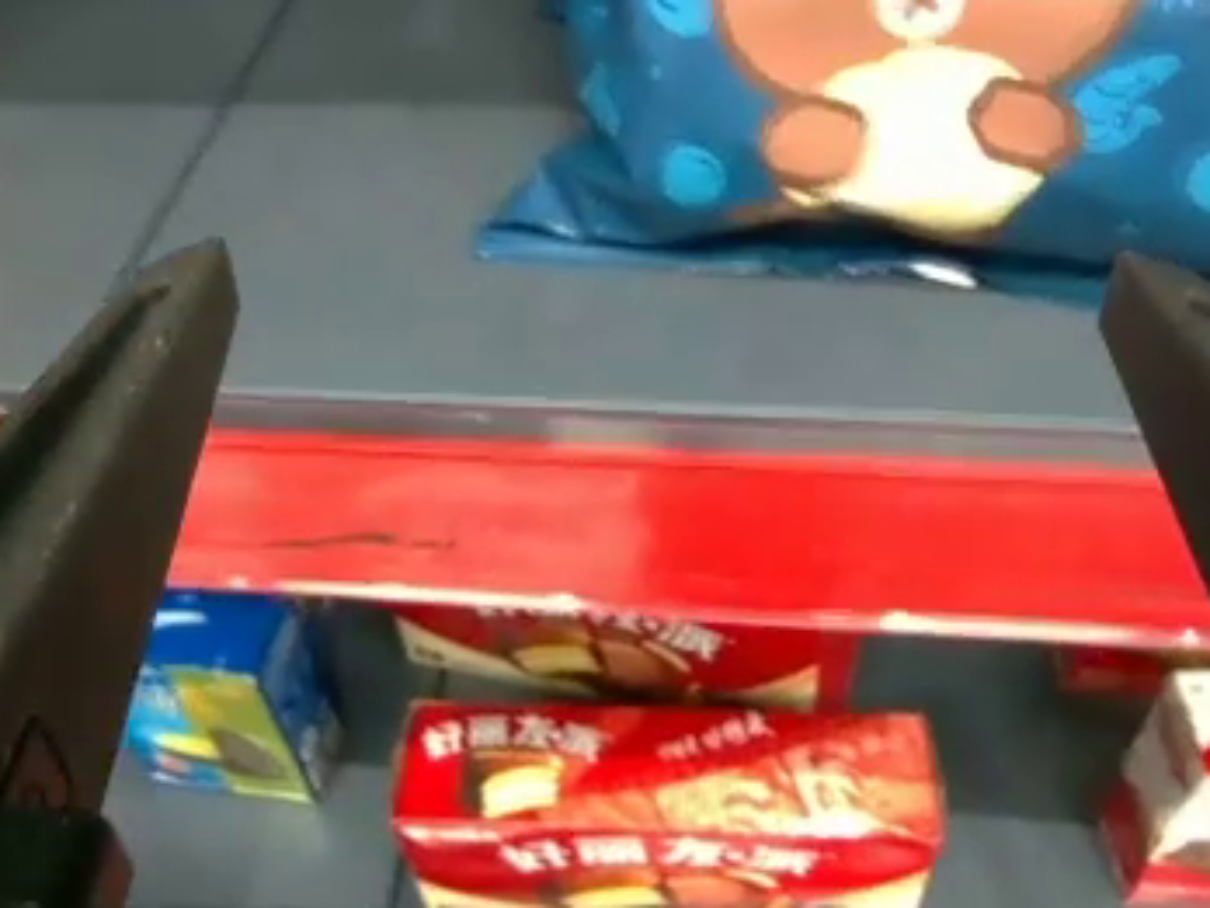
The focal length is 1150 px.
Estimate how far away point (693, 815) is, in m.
0.503
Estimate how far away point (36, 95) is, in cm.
36.7
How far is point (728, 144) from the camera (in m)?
0.249
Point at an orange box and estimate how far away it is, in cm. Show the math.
Location: (745, 815)
Endpoints: (394, 806), (943, 816)
Size in the image = √((943 - 394)² + (816 - 806)²) = 549 px
Real size ≈ 24.4 cm
Distance from the camera = focal length × real size / size in the image = 1150 × 24.4 / 549 = 51.1 cm
